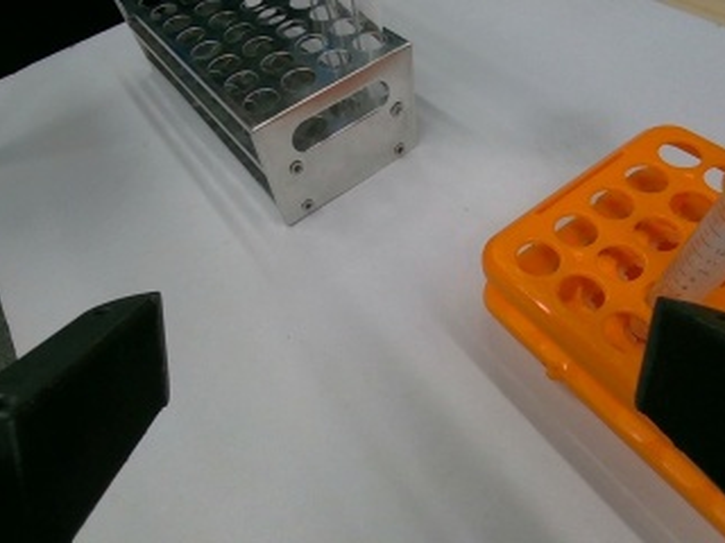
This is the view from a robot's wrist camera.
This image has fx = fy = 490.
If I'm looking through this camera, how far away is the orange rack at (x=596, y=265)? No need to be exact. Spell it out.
Eight inches.
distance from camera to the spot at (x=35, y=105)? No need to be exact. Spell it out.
Seventeen inches.
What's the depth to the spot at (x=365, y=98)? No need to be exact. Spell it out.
Eleven inches.
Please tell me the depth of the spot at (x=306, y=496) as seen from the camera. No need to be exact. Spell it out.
Eight inches.
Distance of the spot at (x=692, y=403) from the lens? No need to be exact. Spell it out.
Three inches.
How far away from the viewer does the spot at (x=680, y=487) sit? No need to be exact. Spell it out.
Seven inches.
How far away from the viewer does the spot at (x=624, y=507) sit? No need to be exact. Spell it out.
Eight inches.
